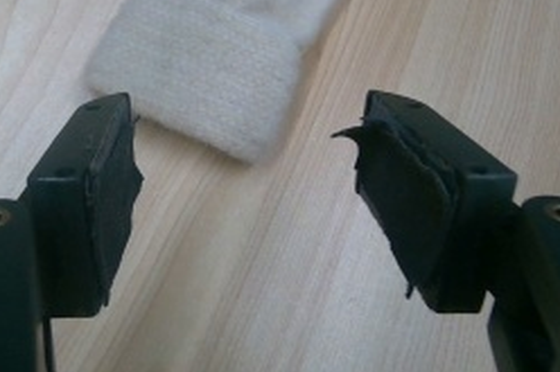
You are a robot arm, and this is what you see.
Operator: How far is the ribbed cuff from where the picture was taken? Use cm.
Robot: 18.3
Operator: how long the ribbed cuff in real life
Use cm.
Robot: 7.4
